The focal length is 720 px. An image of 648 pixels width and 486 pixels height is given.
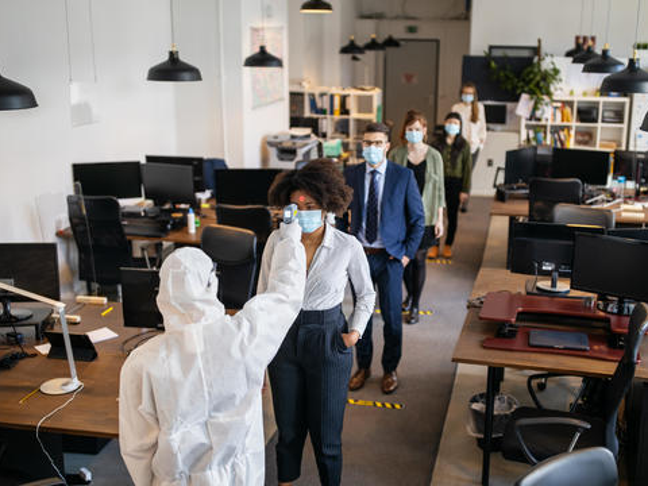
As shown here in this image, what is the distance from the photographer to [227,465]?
266 centimetres

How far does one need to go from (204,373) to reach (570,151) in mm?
6792

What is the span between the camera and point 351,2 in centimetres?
1463

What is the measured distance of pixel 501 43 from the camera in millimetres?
11976

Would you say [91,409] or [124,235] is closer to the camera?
[91,409]

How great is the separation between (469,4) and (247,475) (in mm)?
13441

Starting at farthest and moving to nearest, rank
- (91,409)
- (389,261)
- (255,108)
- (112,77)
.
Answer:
(255,108) → (112,77) → (389,261) → (91,409)

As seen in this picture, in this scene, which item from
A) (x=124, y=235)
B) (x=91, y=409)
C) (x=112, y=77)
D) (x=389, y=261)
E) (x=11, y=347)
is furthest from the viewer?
(x=112, y=77)

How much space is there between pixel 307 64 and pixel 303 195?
385 inches

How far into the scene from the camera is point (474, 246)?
9.25 m

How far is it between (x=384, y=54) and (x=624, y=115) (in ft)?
18.7

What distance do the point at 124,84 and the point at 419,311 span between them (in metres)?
4.04

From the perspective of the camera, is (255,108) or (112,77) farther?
(255,108)

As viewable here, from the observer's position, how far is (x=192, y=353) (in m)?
2.50

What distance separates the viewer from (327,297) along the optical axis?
11.3ft

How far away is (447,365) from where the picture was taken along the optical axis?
18.6 feet

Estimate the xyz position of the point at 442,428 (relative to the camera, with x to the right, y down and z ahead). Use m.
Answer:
(0.78, 1.23, 4.74)

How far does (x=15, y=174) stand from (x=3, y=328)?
8.34 ft

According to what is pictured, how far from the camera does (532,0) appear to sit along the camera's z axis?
11.7 metres

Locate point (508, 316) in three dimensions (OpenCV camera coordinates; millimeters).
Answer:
(1029, 411, 3980)

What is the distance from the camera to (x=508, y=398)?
15.1ft

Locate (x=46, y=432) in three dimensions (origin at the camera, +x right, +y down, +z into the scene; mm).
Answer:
(-1348, 924, 3595)

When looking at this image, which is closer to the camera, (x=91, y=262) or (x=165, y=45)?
(x=91, y=262)
